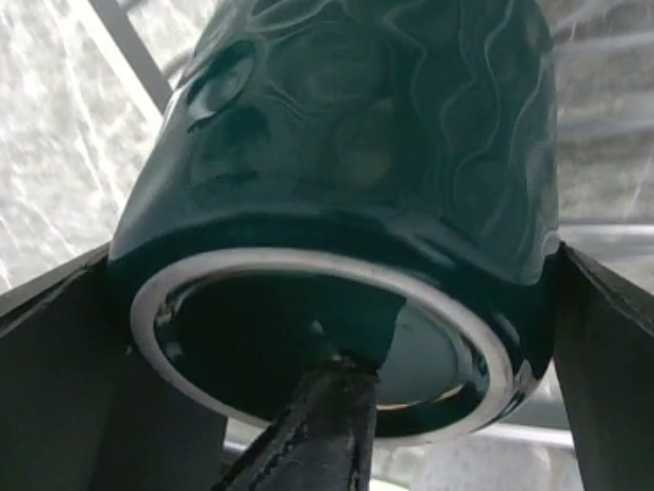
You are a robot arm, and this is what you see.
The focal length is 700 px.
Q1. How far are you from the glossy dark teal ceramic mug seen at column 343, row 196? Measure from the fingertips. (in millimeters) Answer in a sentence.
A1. Measured at the fingertips, my distance to the glossy dark teal ceramic mug seen at column 343, row 196 is 46 mm.

